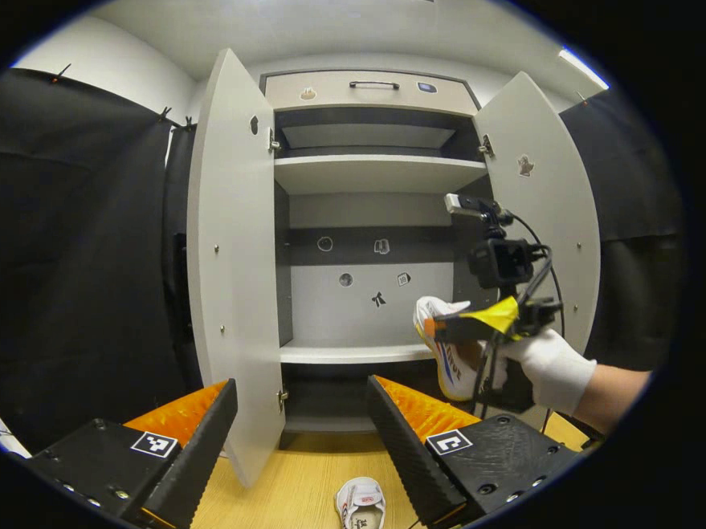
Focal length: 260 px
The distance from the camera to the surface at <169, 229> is 829 mm.
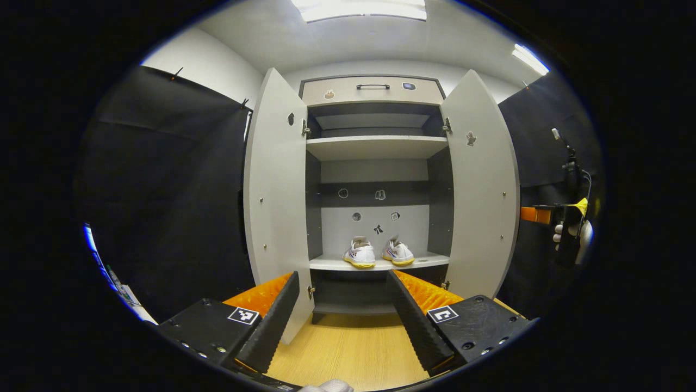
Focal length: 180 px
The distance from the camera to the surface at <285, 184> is 362 mm.
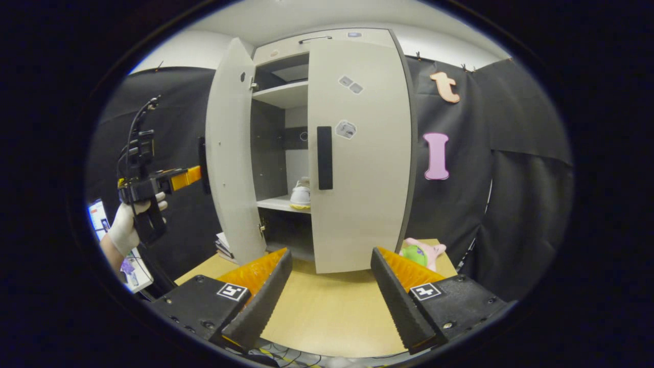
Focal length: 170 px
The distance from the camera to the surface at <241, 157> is 449 mm.
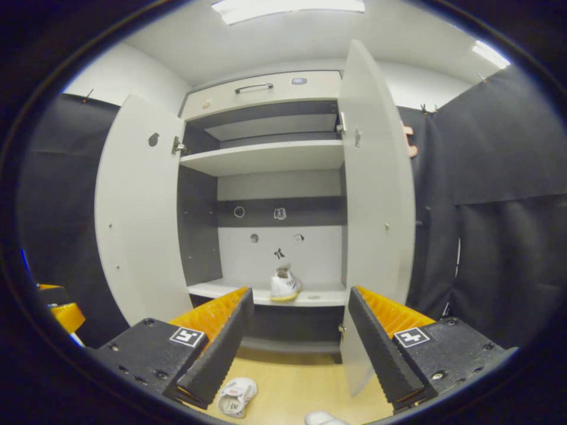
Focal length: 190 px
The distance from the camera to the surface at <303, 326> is 557 mm.
